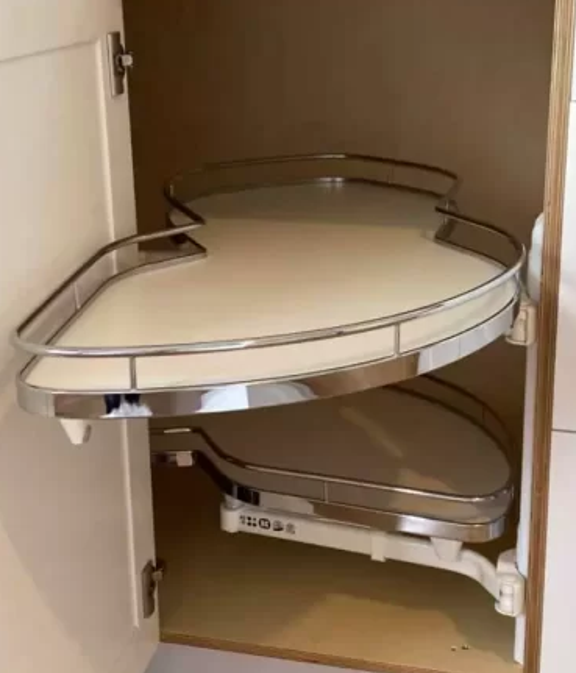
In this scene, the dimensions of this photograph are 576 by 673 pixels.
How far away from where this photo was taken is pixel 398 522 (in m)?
1.21

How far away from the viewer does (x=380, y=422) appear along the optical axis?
1.46 m

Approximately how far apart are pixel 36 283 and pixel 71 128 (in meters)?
0.15

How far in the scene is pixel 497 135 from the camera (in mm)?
1484

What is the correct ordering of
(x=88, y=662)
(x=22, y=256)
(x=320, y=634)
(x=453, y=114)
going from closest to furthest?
1. (x=22, y=256)
2. (x=88, y=662)
3. (x=320, y=634)
4. (x=453, y=114)

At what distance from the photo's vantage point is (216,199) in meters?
1.45

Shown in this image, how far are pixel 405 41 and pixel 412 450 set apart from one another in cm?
56

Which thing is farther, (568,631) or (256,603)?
(256,603)

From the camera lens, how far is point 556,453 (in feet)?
3.45

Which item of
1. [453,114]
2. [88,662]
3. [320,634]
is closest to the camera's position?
[88,662]

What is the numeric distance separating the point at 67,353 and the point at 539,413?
492 millimetres

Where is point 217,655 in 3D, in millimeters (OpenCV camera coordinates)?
(-85, 385, 1330)

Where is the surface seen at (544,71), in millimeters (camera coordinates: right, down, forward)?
(341, -354, 1441)

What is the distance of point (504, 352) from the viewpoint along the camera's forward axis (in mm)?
1575

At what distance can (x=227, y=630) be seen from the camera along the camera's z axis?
1.27 metres

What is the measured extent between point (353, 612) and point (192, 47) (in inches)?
32.1

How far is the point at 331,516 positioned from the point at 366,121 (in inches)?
23.0

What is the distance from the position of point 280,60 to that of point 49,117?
26.8 inches

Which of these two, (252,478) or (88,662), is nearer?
(88,662)

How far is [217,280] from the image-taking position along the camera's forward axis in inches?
42.3

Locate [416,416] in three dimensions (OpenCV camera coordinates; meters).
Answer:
(0.17, 0.11, 1.47)

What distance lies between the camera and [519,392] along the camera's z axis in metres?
1.59

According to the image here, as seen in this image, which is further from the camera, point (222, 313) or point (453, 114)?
point (453, 114)
